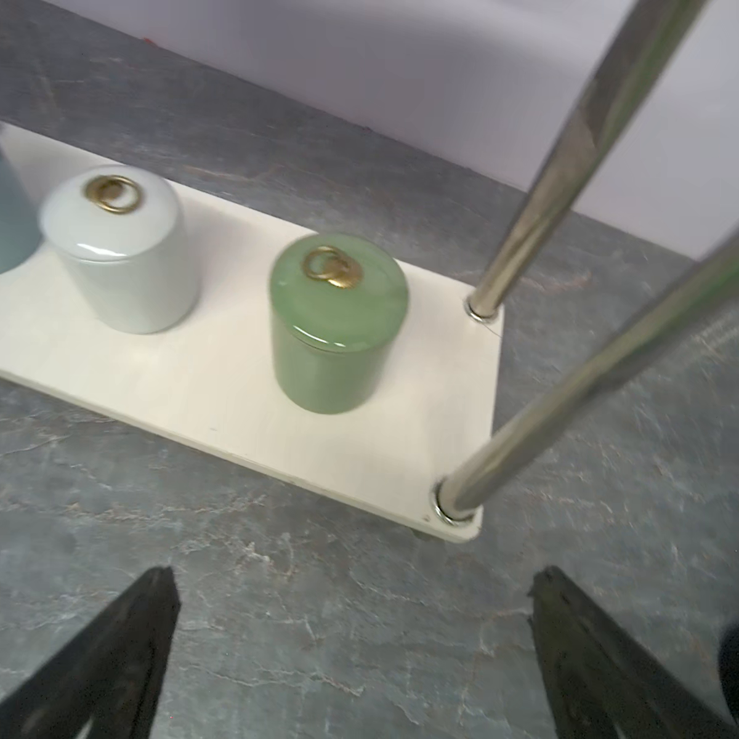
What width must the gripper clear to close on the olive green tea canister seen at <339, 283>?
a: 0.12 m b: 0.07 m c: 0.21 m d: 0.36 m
b
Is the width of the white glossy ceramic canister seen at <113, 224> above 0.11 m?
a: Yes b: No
b
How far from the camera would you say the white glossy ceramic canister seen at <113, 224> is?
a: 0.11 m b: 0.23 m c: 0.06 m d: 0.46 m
b
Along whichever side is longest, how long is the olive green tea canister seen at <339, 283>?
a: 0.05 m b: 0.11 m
b
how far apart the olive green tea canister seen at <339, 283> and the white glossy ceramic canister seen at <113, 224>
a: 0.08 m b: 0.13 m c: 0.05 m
b
